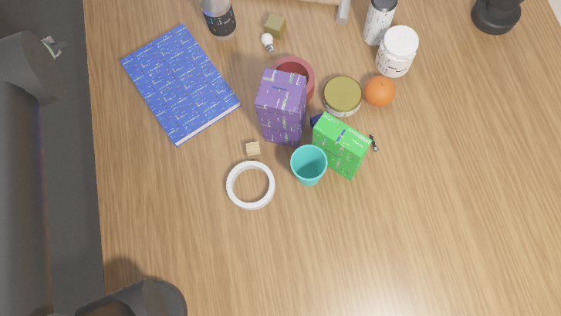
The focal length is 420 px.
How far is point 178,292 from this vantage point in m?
0.79

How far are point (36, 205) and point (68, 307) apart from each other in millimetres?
490

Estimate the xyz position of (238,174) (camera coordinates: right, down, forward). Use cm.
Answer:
(-8.5, 3.3, 86.2)

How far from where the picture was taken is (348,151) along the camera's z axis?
2.291ft

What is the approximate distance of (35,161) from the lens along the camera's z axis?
1.629ft

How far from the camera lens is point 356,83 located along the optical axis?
34.22 inches

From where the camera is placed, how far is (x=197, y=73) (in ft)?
2.99

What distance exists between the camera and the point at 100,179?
87.7cm

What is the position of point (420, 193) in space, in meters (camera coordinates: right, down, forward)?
(0.281, 0.071, 0.830)

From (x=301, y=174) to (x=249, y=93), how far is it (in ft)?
0.71

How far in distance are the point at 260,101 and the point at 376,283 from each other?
0.40 metres

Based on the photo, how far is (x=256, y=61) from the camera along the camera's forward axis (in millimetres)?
936

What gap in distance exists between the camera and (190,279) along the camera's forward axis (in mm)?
810

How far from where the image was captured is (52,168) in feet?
2.98

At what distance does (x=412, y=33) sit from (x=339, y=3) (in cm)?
20.6

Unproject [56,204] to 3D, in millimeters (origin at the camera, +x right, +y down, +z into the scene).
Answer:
(-469, 97, 898)
